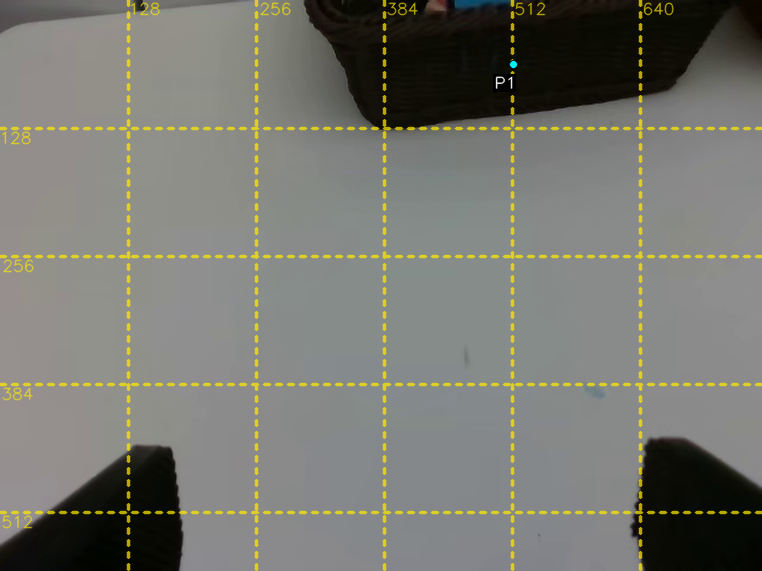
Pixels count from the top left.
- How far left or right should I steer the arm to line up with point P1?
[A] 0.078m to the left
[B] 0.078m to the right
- B
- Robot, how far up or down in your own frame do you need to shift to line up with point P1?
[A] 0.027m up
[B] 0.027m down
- A
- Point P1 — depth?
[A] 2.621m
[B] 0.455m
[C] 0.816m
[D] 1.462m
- B
